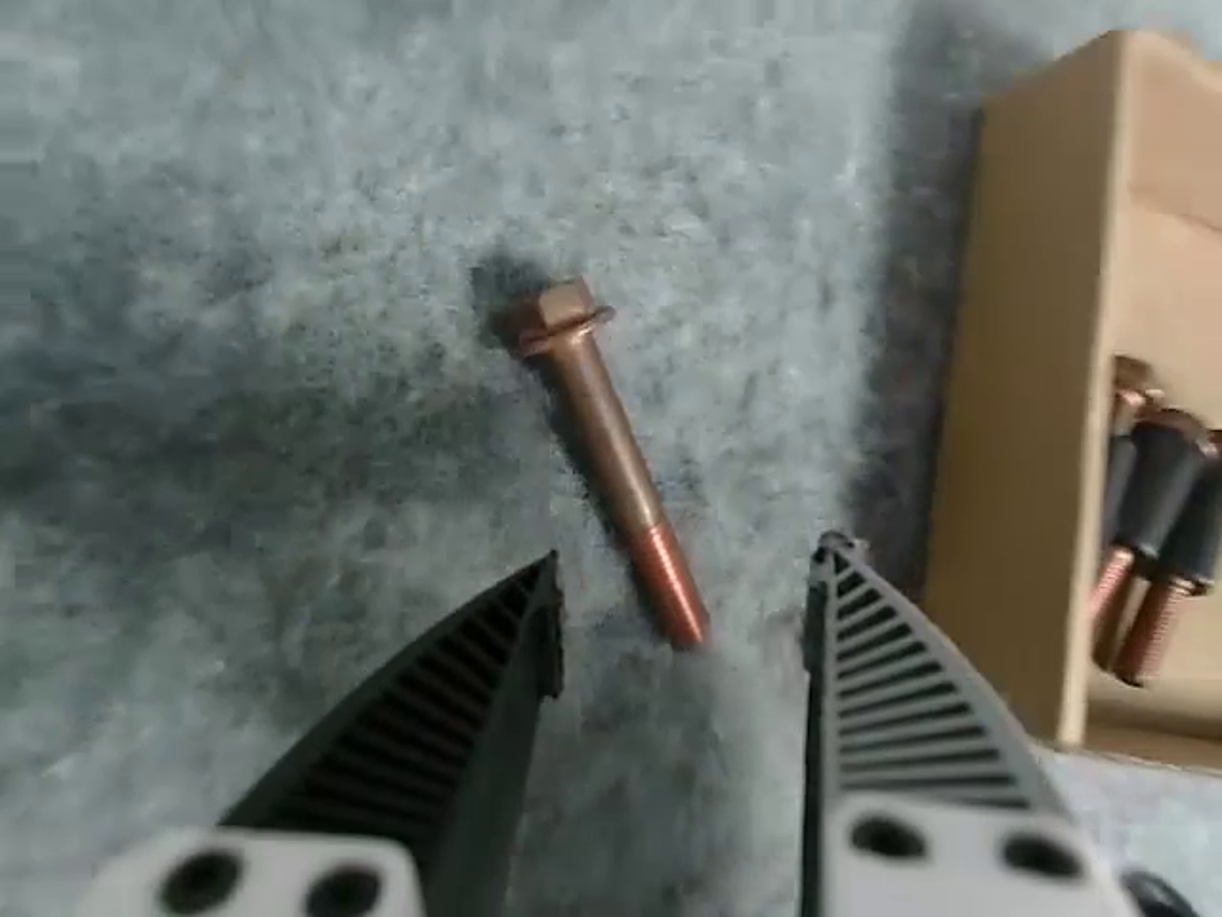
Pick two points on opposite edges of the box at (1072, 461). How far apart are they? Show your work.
Actual size: about 14.8 cm
Opposite edges: (1072, 54), (1072, 746)
Apparent size = 746 - 54 = 692 px
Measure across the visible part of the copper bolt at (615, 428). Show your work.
Actual size: about 6.0 cm
Opposite edges: (544, 293), (689, 567)
Apparent size = sqrt((689 - 544)^2 + (567 - 293)^2) = 310 px
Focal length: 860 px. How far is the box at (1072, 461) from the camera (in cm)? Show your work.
Distance from the camera = focal length * actual size / apparent size = 860 * 14.8 / 692 = 18.4 cm
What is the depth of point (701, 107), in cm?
18.0
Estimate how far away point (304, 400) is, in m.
0.142
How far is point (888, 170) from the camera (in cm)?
20.3
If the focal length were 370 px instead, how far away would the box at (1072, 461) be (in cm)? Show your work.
Distance from the camera = focal length * actual size / apparent size = 370 * 14.8 / 692 = 7.9 cm
